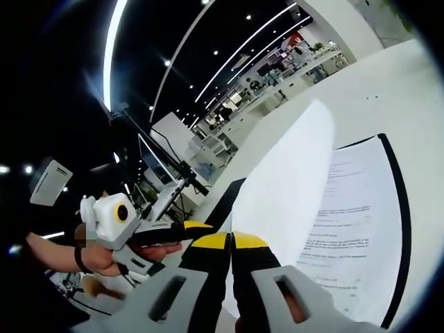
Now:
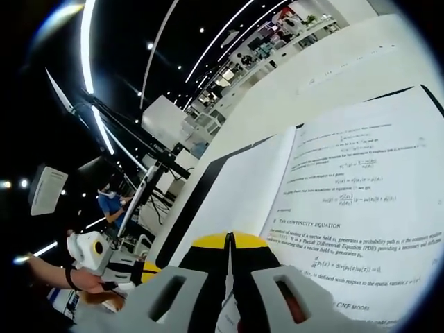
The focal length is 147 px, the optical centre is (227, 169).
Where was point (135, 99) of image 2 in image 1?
[146, 113]
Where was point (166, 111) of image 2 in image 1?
[175, 128]
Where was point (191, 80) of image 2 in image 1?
[200, 100]
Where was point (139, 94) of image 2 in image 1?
[150, 108]
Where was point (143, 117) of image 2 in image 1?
[152, 131]
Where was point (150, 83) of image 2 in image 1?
[162, 99]
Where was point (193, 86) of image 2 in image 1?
[201, 106]
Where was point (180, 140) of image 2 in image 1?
[185, 158]
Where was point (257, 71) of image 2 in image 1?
[266, 99]
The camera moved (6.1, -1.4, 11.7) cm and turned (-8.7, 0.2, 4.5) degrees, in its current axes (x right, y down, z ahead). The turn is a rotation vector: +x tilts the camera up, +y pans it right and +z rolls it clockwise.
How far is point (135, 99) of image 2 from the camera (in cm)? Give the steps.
Same point in image 1: (146, 113)
Lens distortion: too large to triangulate
Depth: about 330.5 cm
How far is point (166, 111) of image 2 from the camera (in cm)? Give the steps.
Same point in image 1: (175, 128)
Lens distortion: too large to triangulate
Depth: about 413.8 cm
